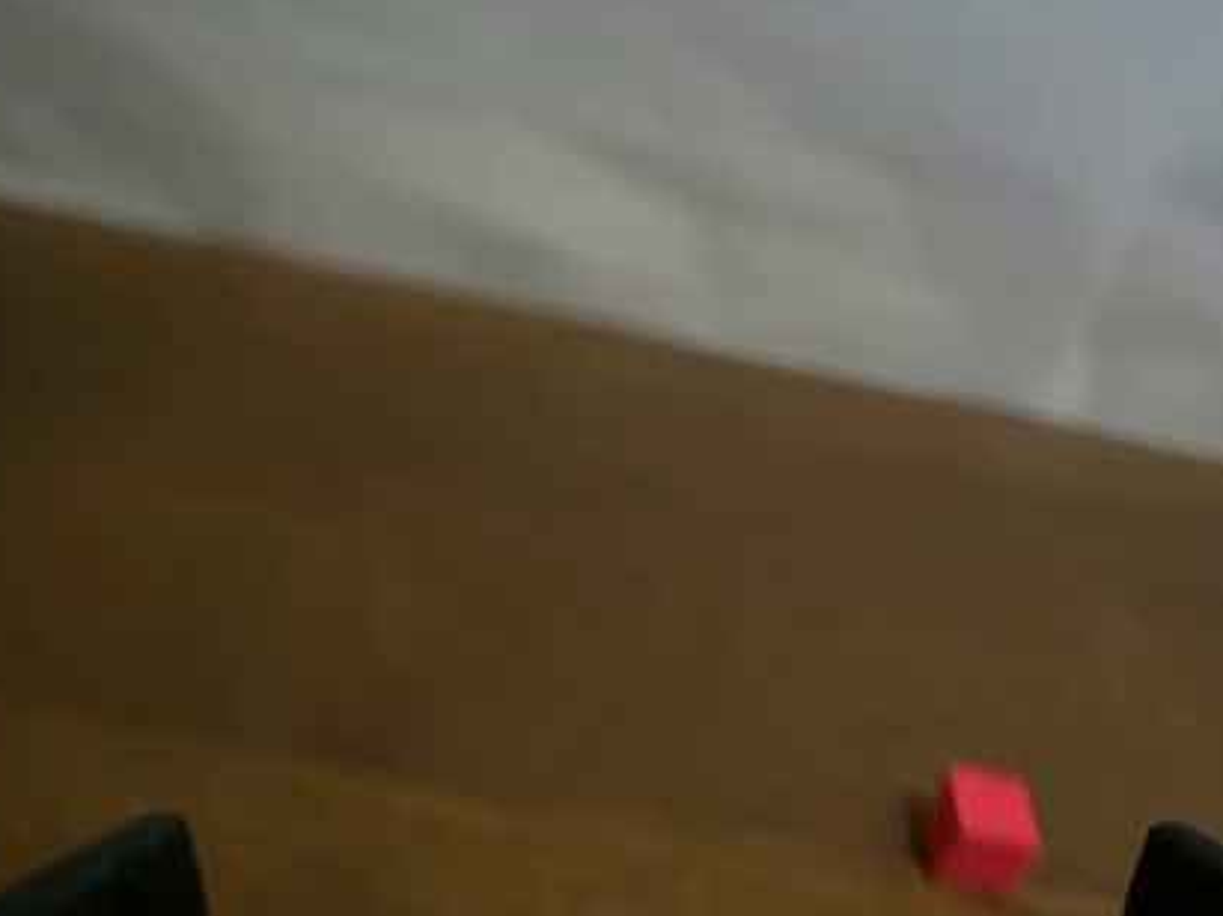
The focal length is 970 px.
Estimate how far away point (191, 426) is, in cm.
43.5
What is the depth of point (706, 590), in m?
0.413
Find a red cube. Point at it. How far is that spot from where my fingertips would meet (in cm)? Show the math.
Where the fingertips would meet: pixel (653, 882), depth ≈ 9.6 cm
Red cube: pixel (980, 825), depth ≈ 30.1 cm
Forward = object depth - fingertip depth = 30.1 - 9.6 = 20.5 cm
Right of the fingertips ≈ 10.3 cm
Down from the fingertips ≈ 5.8 cm
Straight-line distance = sqrt(forward^2 + right^2 + down^2) = sqrt(20.5^2 + 10.3^2 + 5.8^2) = 23.7 cm
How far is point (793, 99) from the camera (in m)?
0.548
